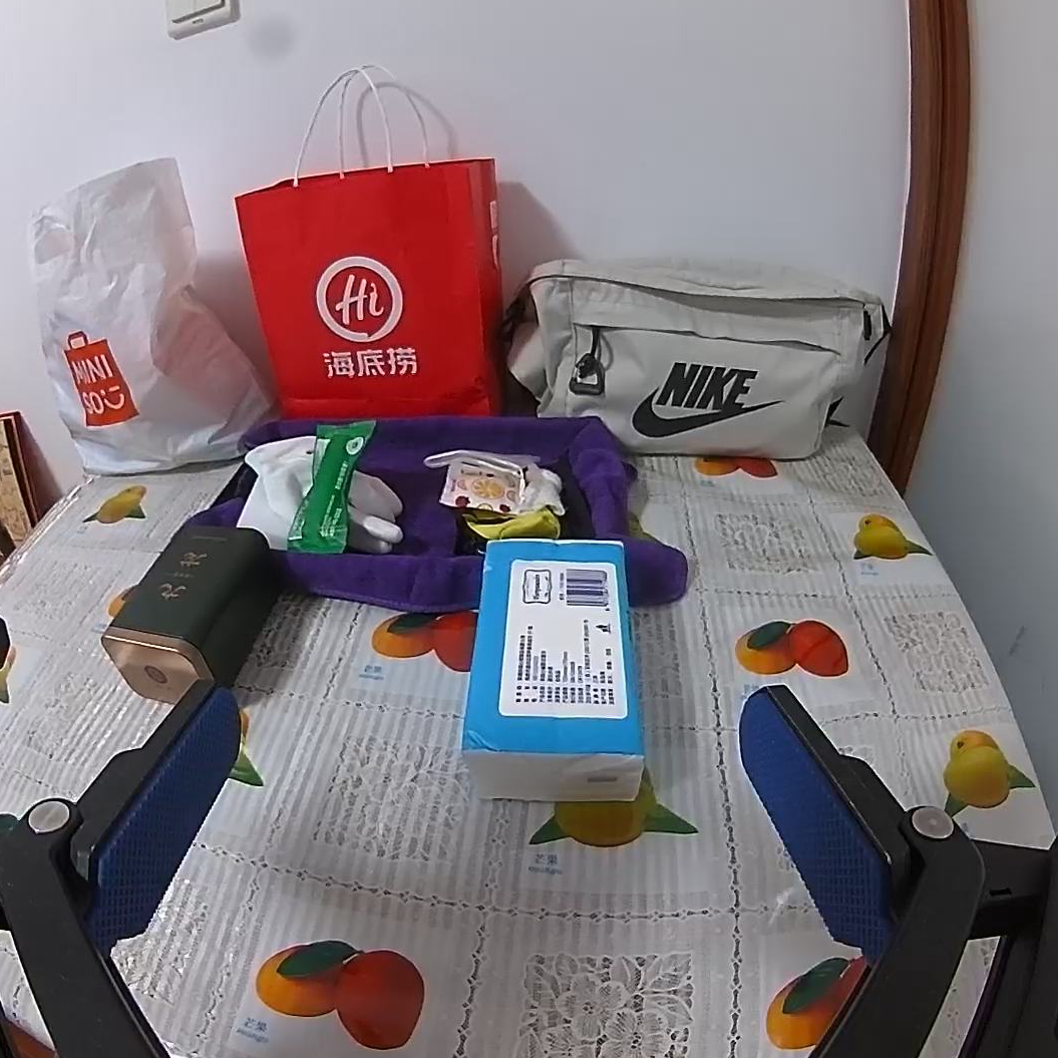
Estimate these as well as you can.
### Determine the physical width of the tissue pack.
The true width of the tissue pack is 88 millimetres.

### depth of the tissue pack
The tissue pack is at a depth of 325 millimetres.

